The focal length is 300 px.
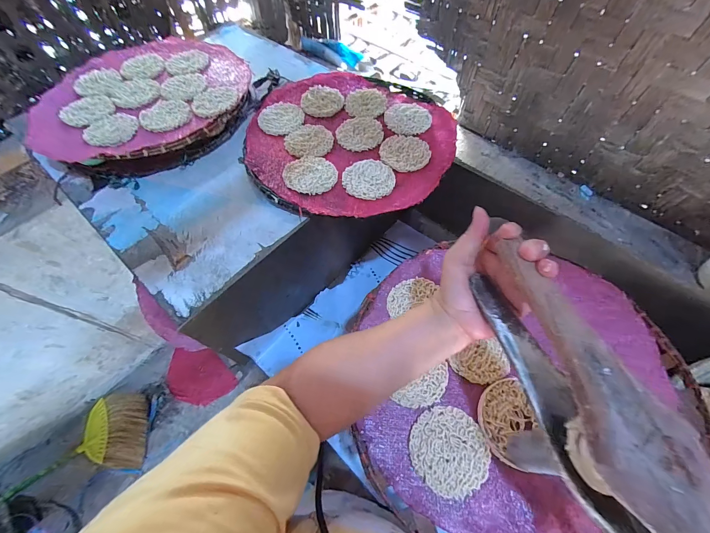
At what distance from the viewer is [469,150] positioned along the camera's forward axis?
0.71m

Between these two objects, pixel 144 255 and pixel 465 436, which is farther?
pixel 144 255

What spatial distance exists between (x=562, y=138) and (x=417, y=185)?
396 mm

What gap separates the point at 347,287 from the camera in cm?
64.1

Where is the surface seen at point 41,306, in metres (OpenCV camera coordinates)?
(-0.891, 0.112, 0.849)

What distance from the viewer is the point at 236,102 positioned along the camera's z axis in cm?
50.5

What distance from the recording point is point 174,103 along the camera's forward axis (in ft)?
1.66

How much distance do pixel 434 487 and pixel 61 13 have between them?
43.23 inches

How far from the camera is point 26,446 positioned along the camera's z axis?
111.5 centimetres

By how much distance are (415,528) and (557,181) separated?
69.1 centimetres

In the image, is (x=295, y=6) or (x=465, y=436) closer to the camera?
(x=465, y=436)

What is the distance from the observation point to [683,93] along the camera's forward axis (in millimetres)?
453

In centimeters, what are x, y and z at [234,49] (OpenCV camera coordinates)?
(-27.1, -48.6, 66.8)

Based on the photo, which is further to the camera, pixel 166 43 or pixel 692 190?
pixel 166 43

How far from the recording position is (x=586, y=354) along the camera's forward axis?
0.662 ft

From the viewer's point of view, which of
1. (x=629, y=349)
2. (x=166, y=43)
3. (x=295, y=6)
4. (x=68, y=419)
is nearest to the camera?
(x=629, y=349)

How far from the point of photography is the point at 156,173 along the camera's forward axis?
1.556 ft

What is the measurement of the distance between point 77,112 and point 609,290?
848mm

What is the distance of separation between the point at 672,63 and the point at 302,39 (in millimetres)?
911

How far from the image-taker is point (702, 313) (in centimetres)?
44.1

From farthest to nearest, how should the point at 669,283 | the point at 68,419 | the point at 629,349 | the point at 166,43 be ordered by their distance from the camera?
the point at 68,419 > the point at 166,43 > the point at 669,283 > the point at 629,349

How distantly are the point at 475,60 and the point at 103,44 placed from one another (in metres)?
0.86

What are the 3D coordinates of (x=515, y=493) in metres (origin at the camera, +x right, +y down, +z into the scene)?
(0.161, 0.227, 0.299)
